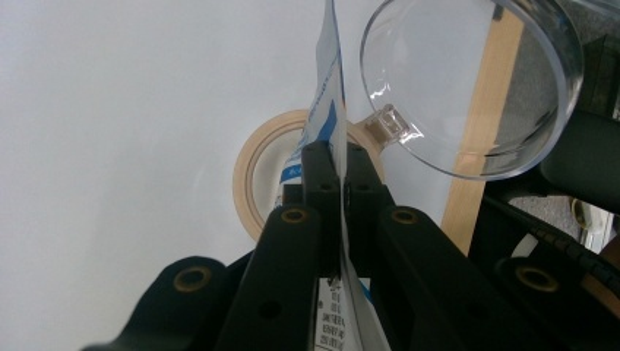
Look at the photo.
<question>please estimate depth for the spot at 94,224
Report lengths in mm. Digits only.</question>
<answer>232</answer>
<question>Please compute the straight-line distance between the spot at 72,41 and the tape roll located at 252,176. Report lengths in mm. Digits only.</question>
<answer>195</answer>
<question>Going by depth from the camera, is the spot at 104,72 the nearer one relative to the tape roll located at 252,176? Yes or no?</question>
<answer>No</answer>
<question>Depth check: which is nearer the camera, the spot at 72,41 or the spot at 351,163?</question>
<answer>spot at 351,163</answer>
<question>Please compare the spot at 402,294 and the spot at 331,199 and say which is nearer to the camera.</question>
<answer>spot at 402,294</answer>
<question>Is the spot at 474,91 nearer than 400mm to the camera or not? Yes or no?</question>
<answer>Yes</answer>
